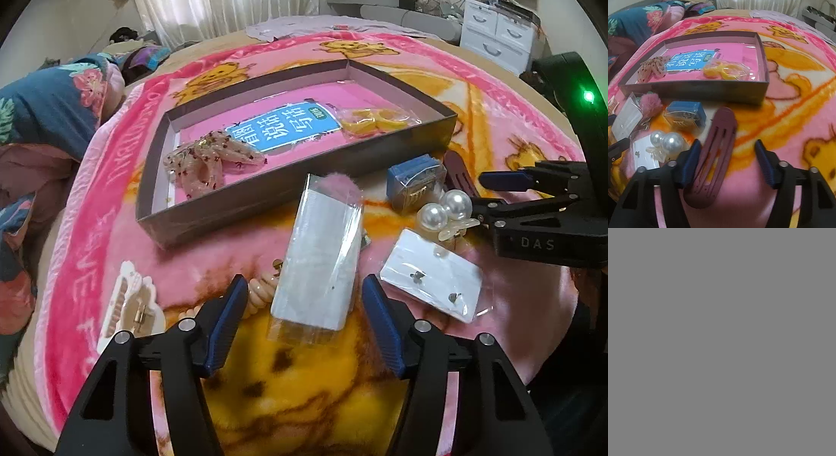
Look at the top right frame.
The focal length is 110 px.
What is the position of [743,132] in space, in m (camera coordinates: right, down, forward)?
(0.025, 0.022, 0.126)

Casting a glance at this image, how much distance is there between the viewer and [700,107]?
0.125 m

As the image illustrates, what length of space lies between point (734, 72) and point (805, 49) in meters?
0.316

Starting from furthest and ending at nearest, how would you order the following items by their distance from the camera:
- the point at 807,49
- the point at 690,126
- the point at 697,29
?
the point at 697,29 > the point at 807,49 > the point at 690,126

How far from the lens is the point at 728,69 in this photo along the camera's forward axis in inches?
6.71

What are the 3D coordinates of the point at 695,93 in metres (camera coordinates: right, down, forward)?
(-0.035, -0.028, 0.145)

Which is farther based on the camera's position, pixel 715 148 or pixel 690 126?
pixel 690 126

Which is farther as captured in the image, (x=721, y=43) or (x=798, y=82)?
(x=721, y=43)

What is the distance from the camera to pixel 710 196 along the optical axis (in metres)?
0.081

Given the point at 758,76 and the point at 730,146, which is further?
the point at 758,76

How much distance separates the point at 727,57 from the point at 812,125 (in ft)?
0.669

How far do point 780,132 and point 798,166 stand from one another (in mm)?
49

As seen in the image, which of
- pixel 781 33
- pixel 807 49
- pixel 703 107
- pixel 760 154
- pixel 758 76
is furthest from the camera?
pixel 781 33

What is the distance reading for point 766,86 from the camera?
0.118m

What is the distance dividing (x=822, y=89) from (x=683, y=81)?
252mm

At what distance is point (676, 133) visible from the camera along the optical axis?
102mm

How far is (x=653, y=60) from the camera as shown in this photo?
204mm

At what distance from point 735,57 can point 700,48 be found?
118 mm

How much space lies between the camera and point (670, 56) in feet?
0.871

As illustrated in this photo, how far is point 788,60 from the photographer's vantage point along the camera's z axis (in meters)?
0.211

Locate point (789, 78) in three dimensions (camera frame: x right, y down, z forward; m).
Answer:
(0.126, -0.066, 0.174)

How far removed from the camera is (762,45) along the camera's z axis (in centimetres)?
17.7

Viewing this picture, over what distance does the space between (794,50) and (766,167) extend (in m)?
0.337
